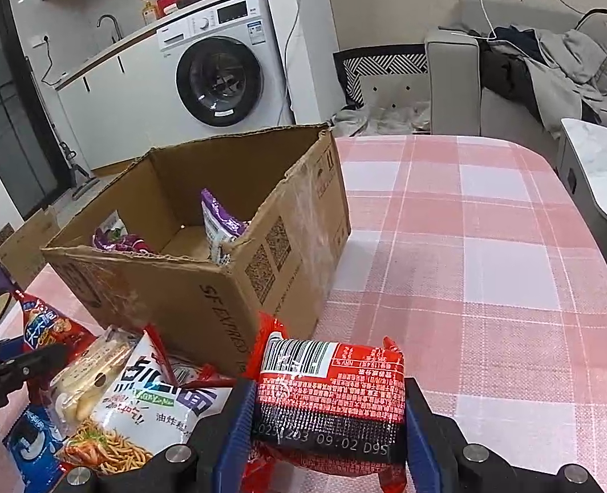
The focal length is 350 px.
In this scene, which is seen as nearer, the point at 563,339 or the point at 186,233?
the point at 563,339

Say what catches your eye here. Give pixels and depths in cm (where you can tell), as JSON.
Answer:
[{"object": "washing machine", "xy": [224, 72], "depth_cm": 181.7}, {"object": "red noodle packet", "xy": [331, 392], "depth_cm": 10.0}, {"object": "sofa", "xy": [454, 83], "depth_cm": 121.0}, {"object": "box", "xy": [218, 260]}]

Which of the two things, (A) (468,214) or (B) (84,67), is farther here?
(B) (84,67)

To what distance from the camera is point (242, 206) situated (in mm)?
356

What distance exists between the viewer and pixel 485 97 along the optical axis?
118.3 cm

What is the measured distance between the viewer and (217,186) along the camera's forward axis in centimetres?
35.2

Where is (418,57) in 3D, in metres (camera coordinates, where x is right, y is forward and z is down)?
(0.659, 1.820, -1.171)

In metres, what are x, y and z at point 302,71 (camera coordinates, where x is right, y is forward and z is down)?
(-0.019, 1.685, -0.930)

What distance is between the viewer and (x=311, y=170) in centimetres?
23.2

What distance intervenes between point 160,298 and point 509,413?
22.4cm

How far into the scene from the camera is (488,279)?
0.862 ft

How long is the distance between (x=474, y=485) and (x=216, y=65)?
6.967ft

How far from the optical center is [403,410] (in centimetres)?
9.4

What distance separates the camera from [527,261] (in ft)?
0.880

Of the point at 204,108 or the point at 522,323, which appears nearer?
the point at 522,323

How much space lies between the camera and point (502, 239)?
29.8cm

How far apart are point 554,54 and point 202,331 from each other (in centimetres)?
170.8

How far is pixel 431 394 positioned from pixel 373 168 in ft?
1.060
